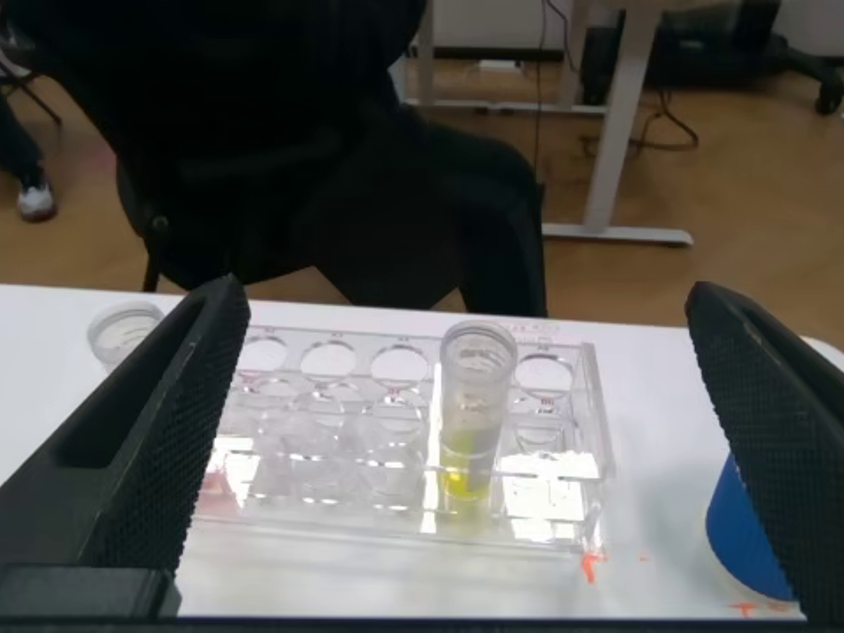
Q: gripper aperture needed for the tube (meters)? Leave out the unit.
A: 0.027
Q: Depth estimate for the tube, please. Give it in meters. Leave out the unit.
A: 0.239
